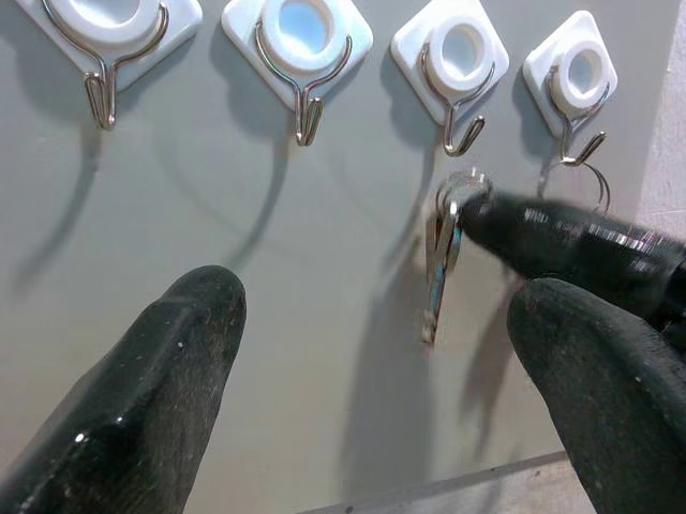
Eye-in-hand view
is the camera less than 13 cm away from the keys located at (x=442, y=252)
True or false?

false

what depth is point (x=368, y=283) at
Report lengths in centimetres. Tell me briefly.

Somewhere near 17.8 cm.

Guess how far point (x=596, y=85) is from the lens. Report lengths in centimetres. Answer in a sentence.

That's 19.0 cm.

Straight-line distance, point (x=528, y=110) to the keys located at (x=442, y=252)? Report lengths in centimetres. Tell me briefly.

Around 7.4 cm.

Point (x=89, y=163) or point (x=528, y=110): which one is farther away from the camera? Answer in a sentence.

Point (x=528, y=110) is more distant.

